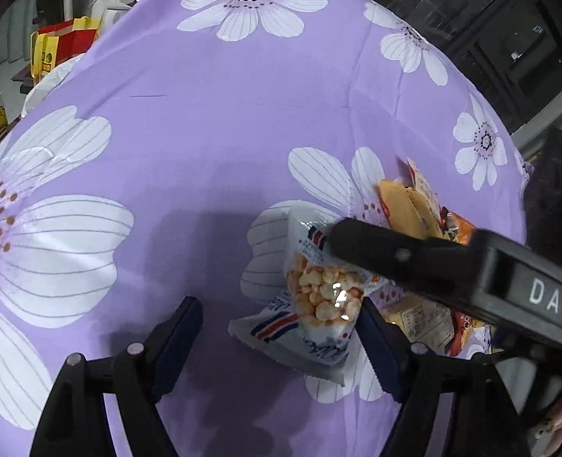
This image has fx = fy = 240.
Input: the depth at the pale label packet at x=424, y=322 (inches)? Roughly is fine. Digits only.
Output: 6
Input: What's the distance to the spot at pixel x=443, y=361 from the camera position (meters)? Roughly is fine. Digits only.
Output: 0.06
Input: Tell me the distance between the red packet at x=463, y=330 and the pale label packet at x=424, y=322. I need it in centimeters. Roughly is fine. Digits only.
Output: 7
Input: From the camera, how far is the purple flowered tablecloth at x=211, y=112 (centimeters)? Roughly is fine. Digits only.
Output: 18
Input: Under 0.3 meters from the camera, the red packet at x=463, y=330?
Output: yes
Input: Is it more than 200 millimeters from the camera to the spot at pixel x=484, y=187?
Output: yes
